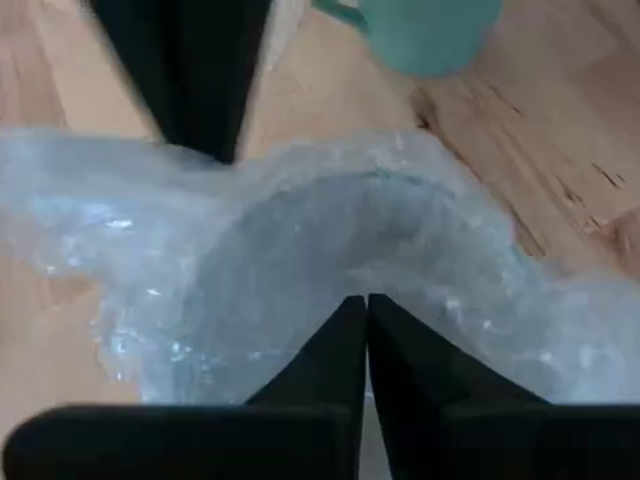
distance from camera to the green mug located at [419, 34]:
21.6 cm
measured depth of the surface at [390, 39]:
22.9 cm
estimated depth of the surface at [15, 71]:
27.1 cm
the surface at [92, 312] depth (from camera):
21.6 cm
